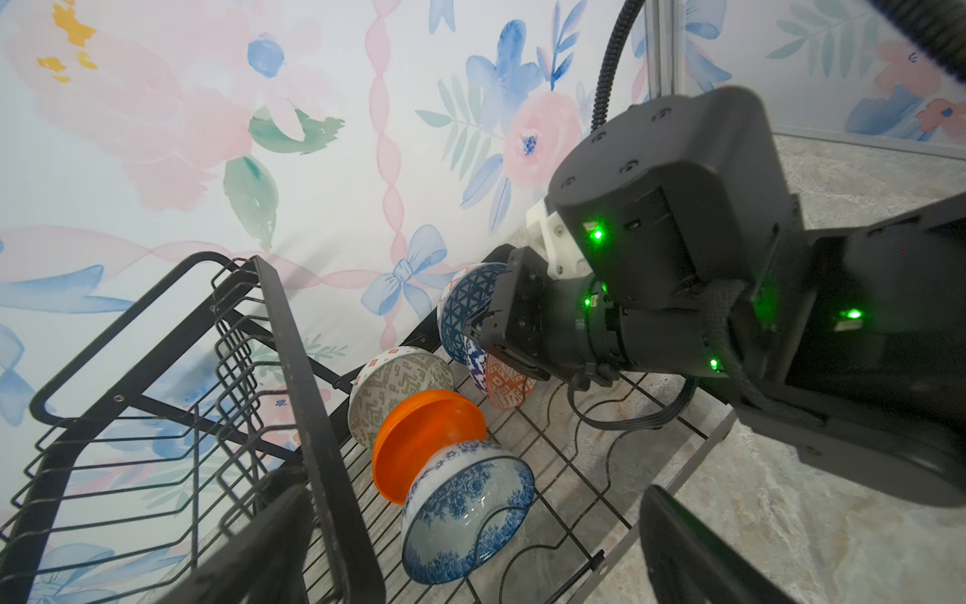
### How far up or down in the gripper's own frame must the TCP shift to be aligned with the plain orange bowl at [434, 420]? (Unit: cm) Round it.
14 centimeters down

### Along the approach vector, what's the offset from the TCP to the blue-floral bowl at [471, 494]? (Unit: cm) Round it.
15 centimeters

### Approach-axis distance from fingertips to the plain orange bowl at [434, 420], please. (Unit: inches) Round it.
7 inches

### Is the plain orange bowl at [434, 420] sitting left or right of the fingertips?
Left

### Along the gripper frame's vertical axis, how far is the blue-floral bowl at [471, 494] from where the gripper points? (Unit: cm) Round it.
20 centimeters down

